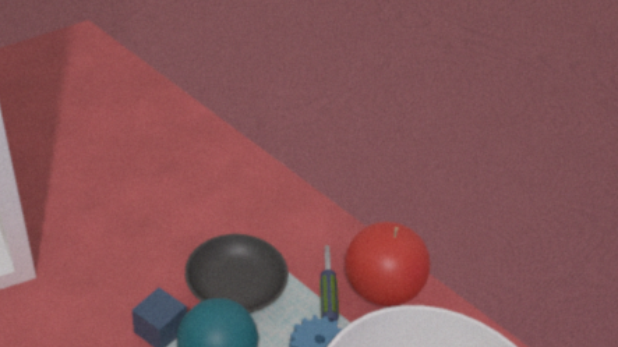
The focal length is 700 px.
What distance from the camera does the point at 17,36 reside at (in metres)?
2.666

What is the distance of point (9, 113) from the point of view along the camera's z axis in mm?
819

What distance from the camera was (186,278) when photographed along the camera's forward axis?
63.2cm

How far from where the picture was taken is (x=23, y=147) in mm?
776

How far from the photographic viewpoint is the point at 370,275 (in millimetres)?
620
